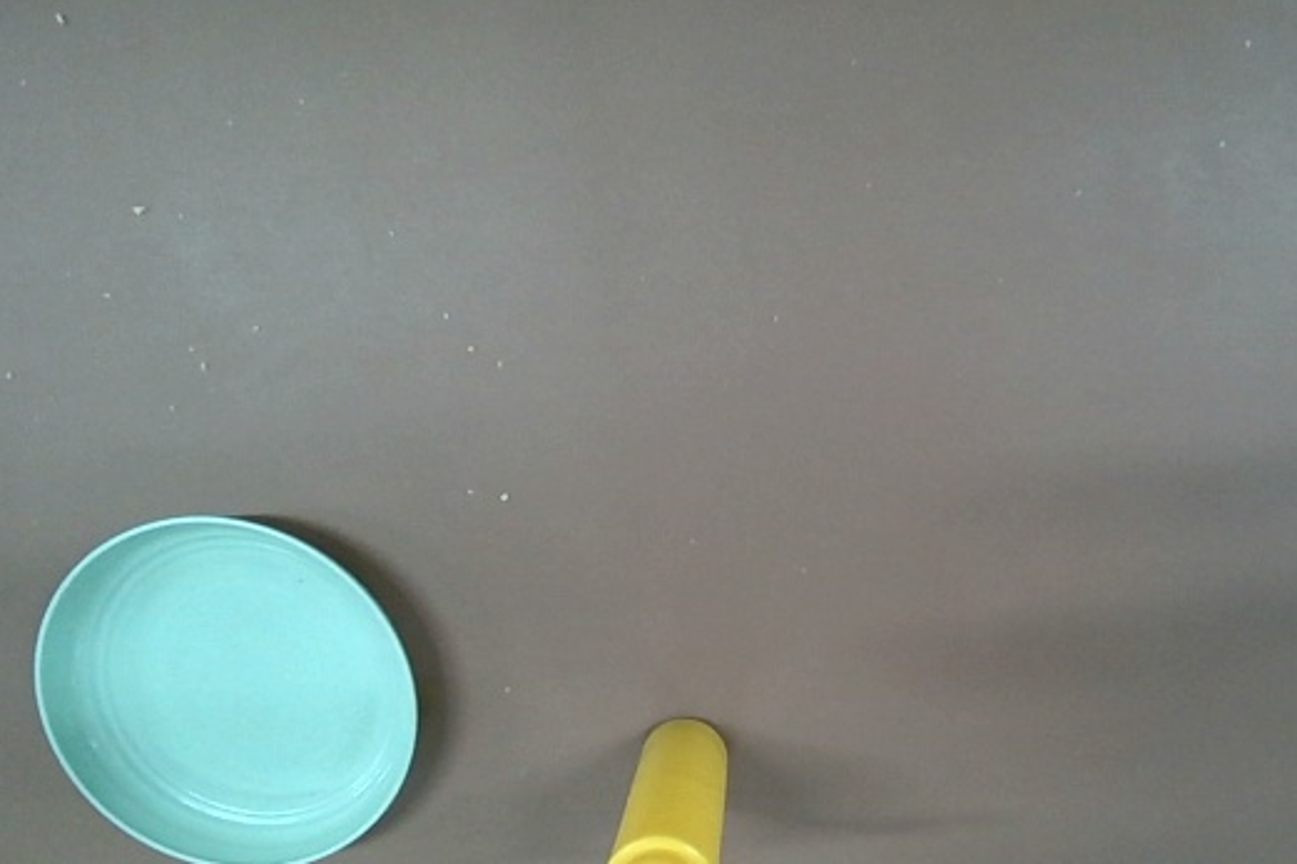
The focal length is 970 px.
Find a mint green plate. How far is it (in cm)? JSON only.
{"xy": [225, 688], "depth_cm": 52.3}
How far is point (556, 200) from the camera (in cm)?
47.1
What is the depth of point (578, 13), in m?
0.452
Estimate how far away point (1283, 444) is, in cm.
50.1
